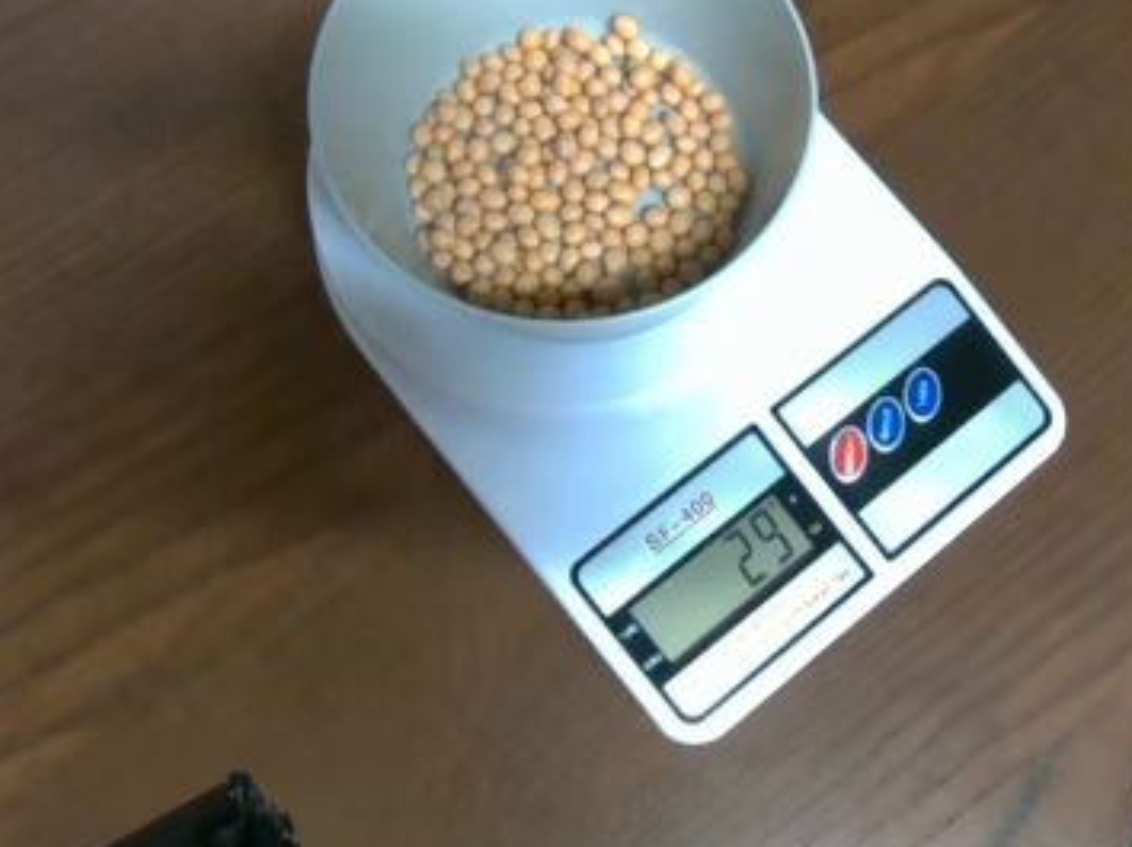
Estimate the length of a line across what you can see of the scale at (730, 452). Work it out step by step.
Physical size ≈ 13.5 cm
Edge pixels: (429, 434), (825, 121)
Size in the image = √((825 - 429)² + (434 - 121)²) = 505 px
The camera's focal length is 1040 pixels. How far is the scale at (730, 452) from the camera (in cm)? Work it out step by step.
Depth = focal length · physical size / size in the image = 1040 · 13.5 / 505 = 27.8 cm
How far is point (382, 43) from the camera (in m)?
0.259
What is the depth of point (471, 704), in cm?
29.6
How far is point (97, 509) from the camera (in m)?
0.300
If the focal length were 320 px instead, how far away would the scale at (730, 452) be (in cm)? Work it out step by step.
Depth = focal length · physical size / size in the image = 320 · 13.5 / 505 = 8.6 cm
